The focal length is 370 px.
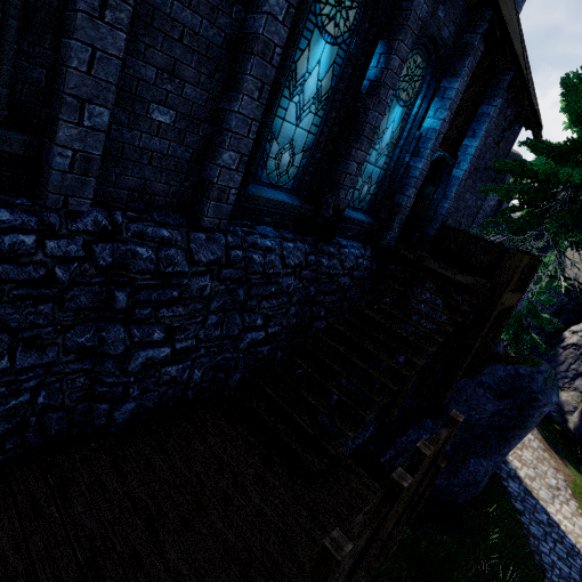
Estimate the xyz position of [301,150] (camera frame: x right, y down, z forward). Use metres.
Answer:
(0.18, -2.59, 6.52)

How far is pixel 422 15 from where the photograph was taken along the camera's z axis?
6348 mm

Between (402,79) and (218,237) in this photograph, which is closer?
(218,237)

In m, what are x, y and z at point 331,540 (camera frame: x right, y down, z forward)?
(0.22, 1.43, 2.26)

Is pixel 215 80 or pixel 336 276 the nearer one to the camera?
pixel 215 80

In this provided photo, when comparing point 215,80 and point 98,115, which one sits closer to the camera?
point 98,115

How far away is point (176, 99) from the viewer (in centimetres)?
437

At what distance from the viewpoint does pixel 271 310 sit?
6.87 metres

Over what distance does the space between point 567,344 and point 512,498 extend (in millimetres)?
14725

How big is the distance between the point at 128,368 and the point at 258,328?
252cm

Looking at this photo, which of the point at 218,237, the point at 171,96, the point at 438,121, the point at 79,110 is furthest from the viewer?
the point at 438,121

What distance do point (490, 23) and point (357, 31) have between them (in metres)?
4.25

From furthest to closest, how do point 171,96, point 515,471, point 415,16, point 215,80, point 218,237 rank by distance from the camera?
1. point 515,471
2. point 415,16
3. point 218,237
4. point 215,80
5. point 171,96

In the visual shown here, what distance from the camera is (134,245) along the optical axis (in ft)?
14.4

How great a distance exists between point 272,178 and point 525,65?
443 inches

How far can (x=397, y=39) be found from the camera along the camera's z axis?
20.6 feet

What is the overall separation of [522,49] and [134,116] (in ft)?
44.6

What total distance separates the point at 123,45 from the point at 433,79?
7.42 meters

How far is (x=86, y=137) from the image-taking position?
3.49 m

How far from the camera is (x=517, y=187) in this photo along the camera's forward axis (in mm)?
12403

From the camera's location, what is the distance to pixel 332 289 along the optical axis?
322 inches

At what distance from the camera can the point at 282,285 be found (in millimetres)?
6771

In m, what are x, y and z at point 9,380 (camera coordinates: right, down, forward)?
(-3.06, 0.96, 3.87)
